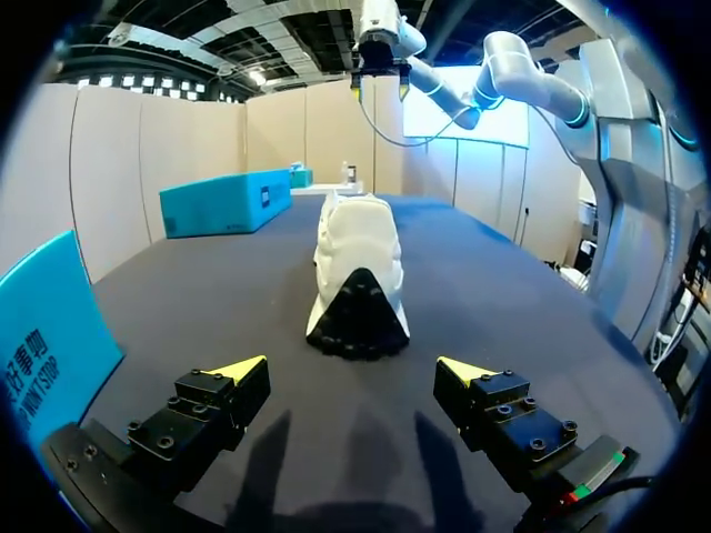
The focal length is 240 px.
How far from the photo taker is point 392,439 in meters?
0.119

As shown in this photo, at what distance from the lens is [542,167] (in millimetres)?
1685

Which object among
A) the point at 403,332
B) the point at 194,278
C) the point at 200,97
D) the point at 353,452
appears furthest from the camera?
the point at 200,97

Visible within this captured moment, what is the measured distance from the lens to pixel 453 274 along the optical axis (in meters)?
0.326

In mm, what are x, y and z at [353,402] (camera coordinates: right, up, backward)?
(0, -91, -146)

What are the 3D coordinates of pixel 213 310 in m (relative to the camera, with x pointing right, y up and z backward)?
(-0.163, -0.045, -0.237)

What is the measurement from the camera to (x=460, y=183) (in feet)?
6.559

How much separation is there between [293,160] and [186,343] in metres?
2.626

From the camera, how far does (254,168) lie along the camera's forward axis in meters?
2.531

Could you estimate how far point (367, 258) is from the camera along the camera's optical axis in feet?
0.515

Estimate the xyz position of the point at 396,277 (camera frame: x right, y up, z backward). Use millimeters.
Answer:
(31, -4, -169)

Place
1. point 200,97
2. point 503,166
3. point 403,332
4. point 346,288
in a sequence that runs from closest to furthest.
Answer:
point 346,288
point 403,332
point 503,166
point 200,97

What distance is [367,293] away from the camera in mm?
157

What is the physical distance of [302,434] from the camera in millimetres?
120

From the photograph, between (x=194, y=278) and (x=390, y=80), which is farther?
(x=390, y=80)

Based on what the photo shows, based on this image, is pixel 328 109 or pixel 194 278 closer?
pixel 194 278

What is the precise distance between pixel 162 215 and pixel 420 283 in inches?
26.36

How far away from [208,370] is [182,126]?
270.2 centimetres

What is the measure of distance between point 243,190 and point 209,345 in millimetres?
395

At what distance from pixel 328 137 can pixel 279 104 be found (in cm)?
79.4

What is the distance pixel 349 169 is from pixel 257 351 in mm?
2093

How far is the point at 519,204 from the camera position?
76.53 inches

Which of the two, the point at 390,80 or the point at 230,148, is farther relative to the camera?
the point at 230,148
